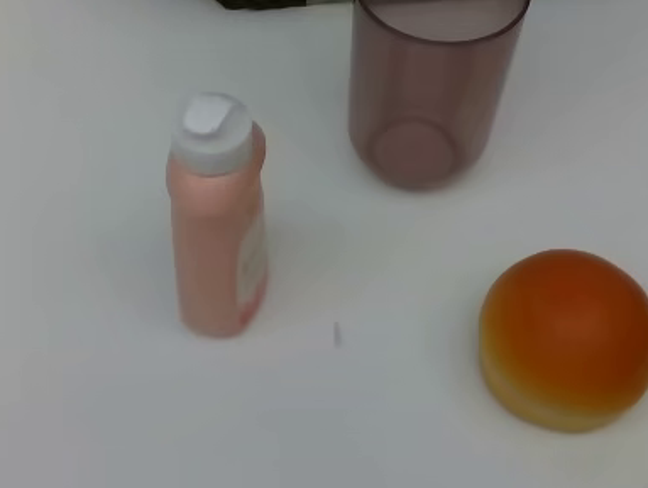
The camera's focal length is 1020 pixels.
Question: Depth order question: does the spot at (x=516, y=58) come after the pink bottle @ (x=219, y=224) going away from the camera?
(a) Yes
(b) No
Answer: a

Question: Depth order question: does the spot at (x=633, y=370) come after the spot at (x=334, y=271) going away from the camera?
(a) Yes
(b) No
Answer: b

Question: Depth order question: does the spot at (x=122, y=446) come after the spot at (x=312, y=192) going away from the camera?
(a) No
(b) Yes
Answer: a

Question: Depth order question: does the spot at (x=630, y=212) come after the cup @ (x=432, y=61) going away from the camera?
(a) Yes
(b) No
Answer: a

Question: Tell me the distance between the cup @ (x=432, y=61) and the spot at (x=633, y=370).
(a) 28.7cm
(b) 13.4cm
Answer: b

Question: Depth to the fruit @ (x=571, y=338), please.
(a) 37.3cm
(b) 136.7cm
(c) 88.6cm
(d) 57.5cm
Answer: a

